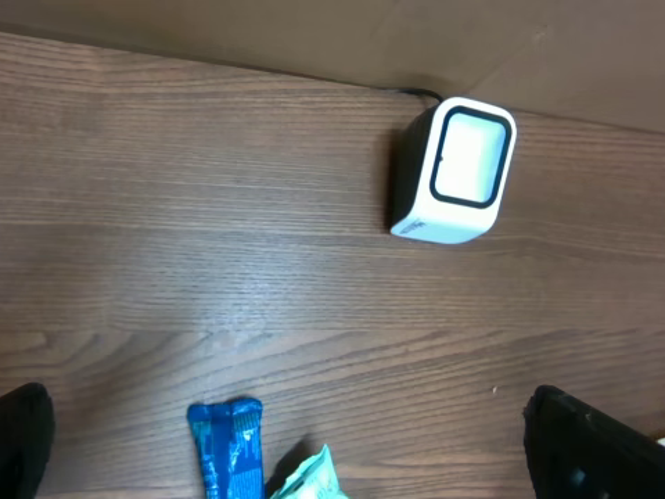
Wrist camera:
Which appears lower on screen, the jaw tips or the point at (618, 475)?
The point at (618, 475)

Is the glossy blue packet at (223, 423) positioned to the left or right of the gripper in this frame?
Left

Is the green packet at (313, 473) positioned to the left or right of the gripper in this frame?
Right

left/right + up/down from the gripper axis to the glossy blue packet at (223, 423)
5.0 centimetres left, 21.7 centimetres down

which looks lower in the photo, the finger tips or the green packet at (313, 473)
The green packet at (313, 473)

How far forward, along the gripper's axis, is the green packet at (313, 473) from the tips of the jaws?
18.7 centimetres

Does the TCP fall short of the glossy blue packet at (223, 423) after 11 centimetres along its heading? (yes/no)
Yes

